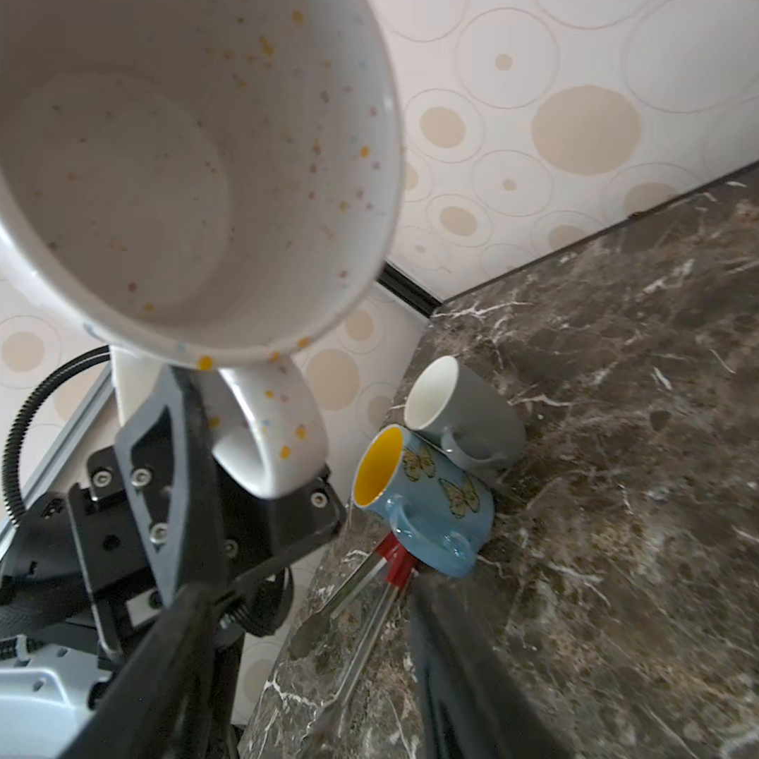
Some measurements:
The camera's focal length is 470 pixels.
[request] To back off from the grey mug @ (x=462, y=410), should the gripper slide right or left?
a. left
b. right
[reply] a. left
[request] Could the fingertips reach the blue butterfly mug @ (x=432, y=499) by traveling at most 53 centimetres in a straight line?
a. No
b. Yes
[reply] b. Yes
